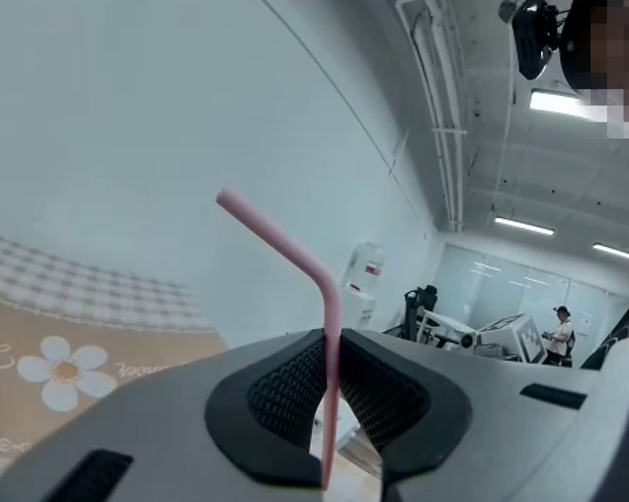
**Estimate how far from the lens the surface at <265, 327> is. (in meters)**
1.27 meters

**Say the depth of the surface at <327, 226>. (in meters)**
1.41 meters

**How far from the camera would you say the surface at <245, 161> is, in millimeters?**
856 millimeters

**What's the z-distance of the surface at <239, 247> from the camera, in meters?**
0.98 meters

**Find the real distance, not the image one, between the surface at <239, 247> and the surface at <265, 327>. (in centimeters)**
57 centimeters

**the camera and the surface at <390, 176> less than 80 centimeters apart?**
no

